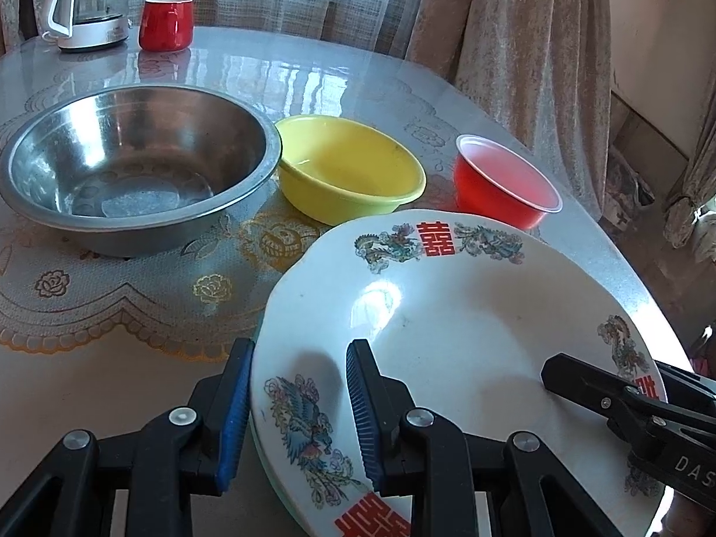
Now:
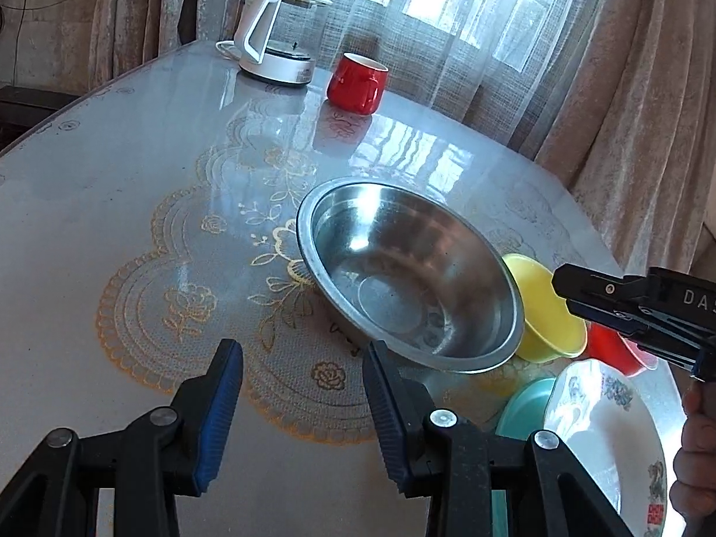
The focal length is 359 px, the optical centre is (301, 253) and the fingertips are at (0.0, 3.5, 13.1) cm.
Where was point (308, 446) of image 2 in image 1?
[22, 358]
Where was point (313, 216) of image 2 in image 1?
[18, 149]
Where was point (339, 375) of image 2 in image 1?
[63, 281]
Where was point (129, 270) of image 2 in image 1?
out of view
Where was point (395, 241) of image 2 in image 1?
[126, 140]
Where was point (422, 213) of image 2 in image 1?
[145, 102]
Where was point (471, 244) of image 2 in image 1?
[203, 103]
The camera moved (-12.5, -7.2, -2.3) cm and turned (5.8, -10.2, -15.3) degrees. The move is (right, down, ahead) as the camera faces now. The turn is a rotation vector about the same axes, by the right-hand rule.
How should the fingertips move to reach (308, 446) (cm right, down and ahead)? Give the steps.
In image 1: (22, 358)
Lens distortion: too large to triangulate
Depth by eye ≈ 17.1 cm
Right of the camera ≈ 0.4 cm
Down from the camera ≈ 10.2 cm
From the fingertips = (right, down, depth) - fingertips = (0.4, 10.2, 17.1) - (0.0, 3.5, 13.1) = (0.4, 6.7, 4.0) cm
Is that point where the fingertips would close? no
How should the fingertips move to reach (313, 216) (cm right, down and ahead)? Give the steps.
In image 1: (18, 149)
Lens distortion: too large to triangulate
Depth by eye ≈ 22.8 cm
Right of the camera = (x - centre x) × depth / focal length = (313 - 301) × 22.8 / 359 = 0.8 cm
Down from the camera = (y - centre y) × depth / focal length = (216 - 253) × 22.8 / 359 = -2.3 cm
From the fingertips = (right, down, depth) - fingertips = (0.8, -2.3, 22.8) - (0.0, 3.5, 13.1) = (0.8, -5.8, 9.7) cm
Is that point where the fingertips would close? no
